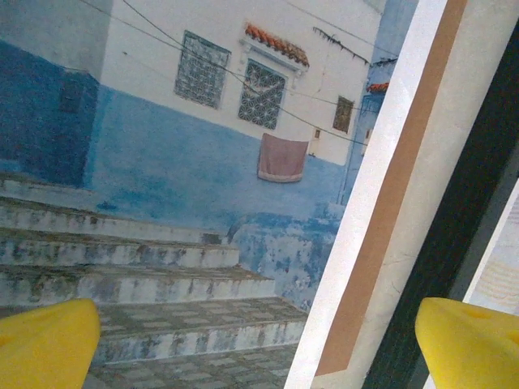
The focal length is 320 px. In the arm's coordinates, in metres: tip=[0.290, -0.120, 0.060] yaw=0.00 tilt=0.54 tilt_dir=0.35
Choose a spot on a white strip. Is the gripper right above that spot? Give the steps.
White strip: pixel (406, 77)
Spot straight below the gripper: (207, 260)
Error right in the image ≈ 0.100 m
Error up in the image ≈ 0.072 m
Image right, in the arm's axes = (cos(yaw), sin(yaw)) = (cos(0.00), sin(0.00)) = (1.000, 0.000)
Image up, in the arm's axes = (-sin(yaw), cos(yaw)) = (0.000, 1.000)
Move = error right × image right + error up × image up = 0.100 × (1.000, 0.000) + 0.072 × (0.000, 1.000) = (0.100, 0.072) m
New position = tip + move = (0.290, -0.120) + (0.100, 0.072) = (0.390, -0.048) m
Length of the move = √(0.100² + 0.072²) = 0.123 m
Lined up (within 0.02 m)? 0.123 ≥ 0.02, so no
